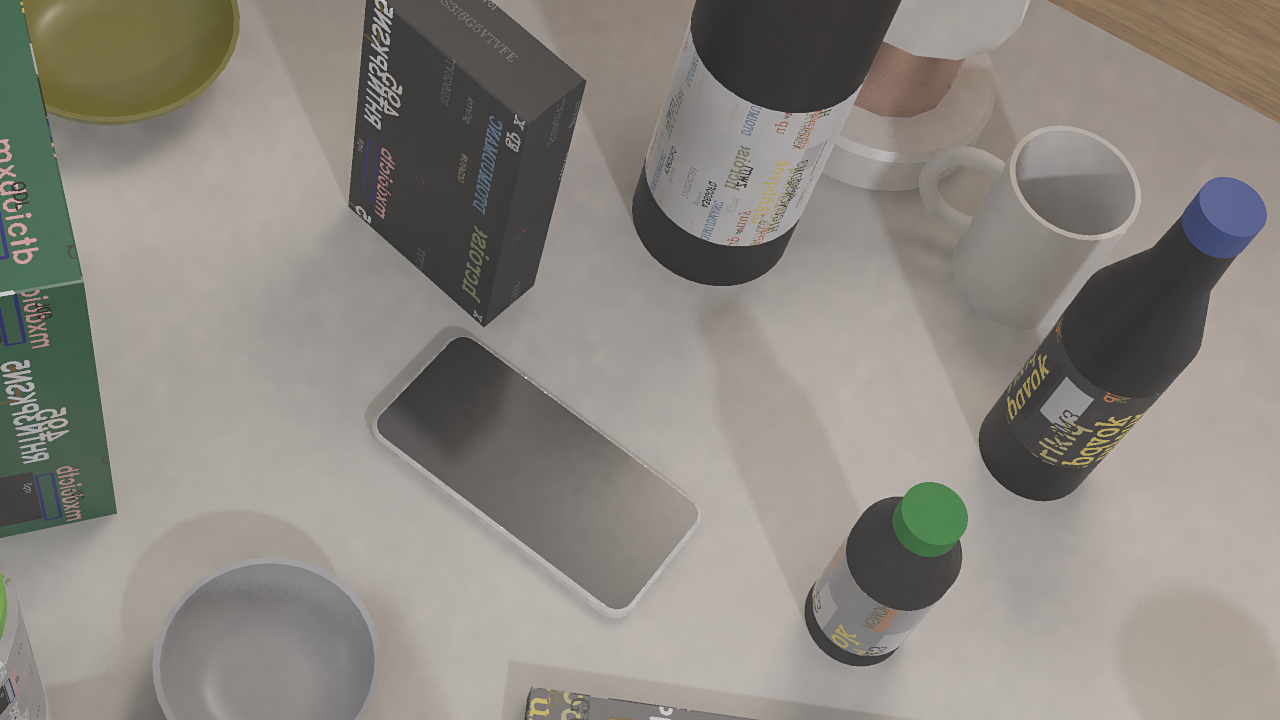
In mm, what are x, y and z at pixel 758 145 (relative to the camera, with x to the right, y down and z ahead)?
(56, -102, 882)

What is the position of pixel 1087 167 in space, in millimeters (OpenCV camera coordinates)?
(238, -102, 989)

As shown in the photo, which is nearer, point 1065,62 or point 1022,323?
point 1022,323

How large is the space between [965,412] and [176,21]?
472 mm

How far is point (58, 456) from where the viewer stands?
0.801 meters

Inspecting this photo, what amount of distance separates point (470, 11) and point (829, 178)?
0.936ft

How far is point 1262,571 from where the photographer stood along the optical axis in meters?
0.968

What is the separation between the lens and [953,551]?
823 millimetres

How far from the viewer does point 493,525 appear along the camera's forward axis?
2.931 feet

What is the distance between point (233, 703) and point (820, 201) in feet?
1.382

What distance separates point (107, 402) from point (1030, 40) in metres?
0.580

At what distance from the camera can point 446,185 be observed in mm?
886

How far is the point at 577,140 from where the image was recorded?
1022 millimetres

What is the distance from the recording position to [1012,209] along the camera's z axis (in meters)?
0.950

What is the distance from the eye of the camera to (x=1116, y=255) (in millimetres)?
1051

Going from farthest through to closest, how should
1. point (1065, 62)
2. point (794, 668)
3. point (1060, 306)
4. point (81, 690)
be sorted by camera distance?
point (1065, 62) > point (1060, 306) > point (794, 668) > point (81, 690)

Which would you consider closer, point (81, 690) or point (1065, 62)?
point (81, 690)
